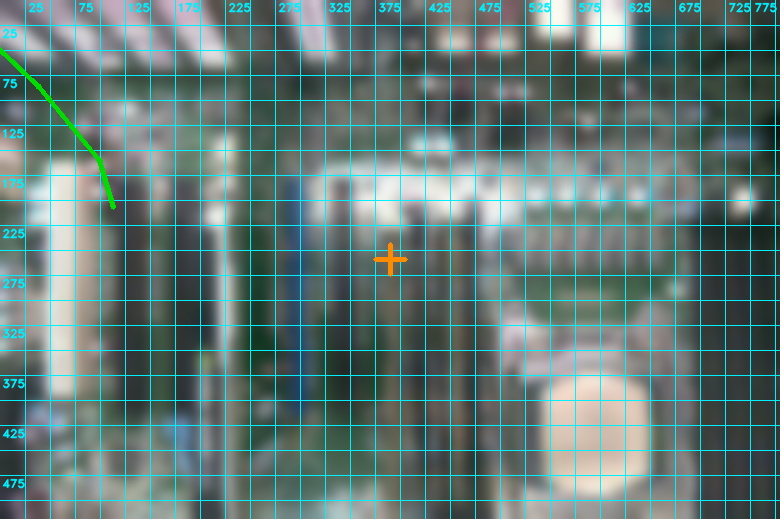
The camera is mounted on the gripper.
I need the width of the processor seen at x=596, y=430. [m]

Roughly 0.044 metres

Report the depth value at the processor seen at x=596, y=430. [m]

Roughly 0.205 metres

